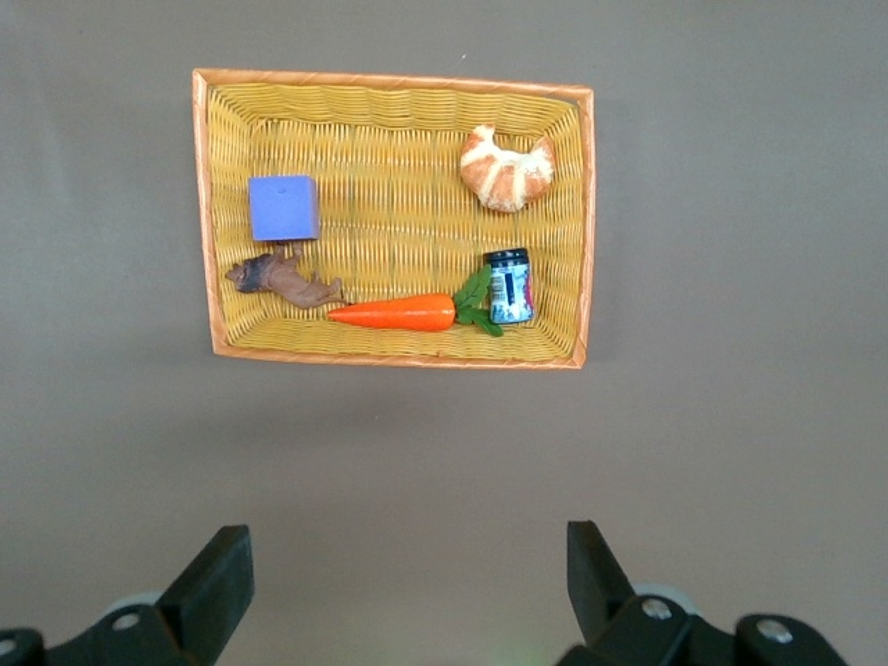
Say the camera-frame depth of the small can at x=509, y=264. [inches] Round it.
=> 22 in.
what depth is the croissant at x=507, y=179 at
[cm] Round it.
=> 55 cm.
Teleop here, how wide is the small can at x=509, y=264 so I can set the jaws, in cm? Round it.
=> Probably around 4 cm.
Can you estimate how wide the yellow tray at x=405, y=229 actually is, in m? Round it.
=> 0.40 m, roughly.
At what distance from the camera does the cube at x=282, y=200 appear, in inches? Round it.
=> 21 in from the camera.
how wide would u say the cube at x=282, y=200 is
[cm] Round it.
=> Around 7 cm, I'd say.
